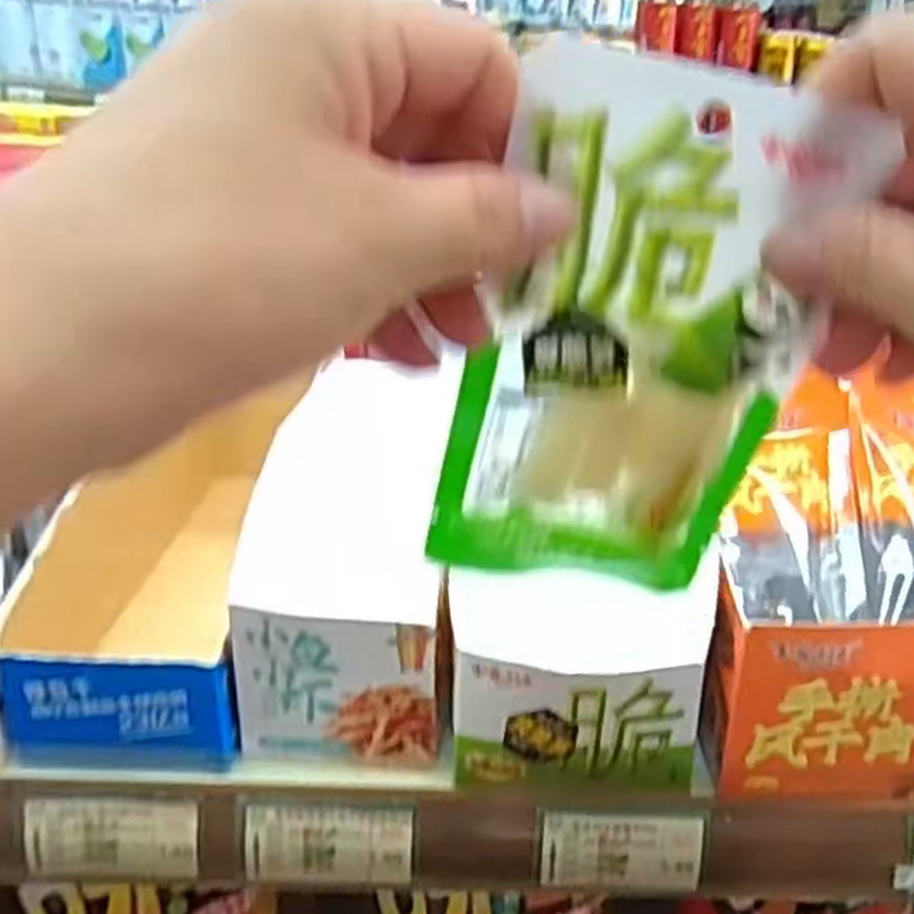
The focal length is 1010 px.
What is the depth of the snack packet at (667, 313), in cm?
26.1
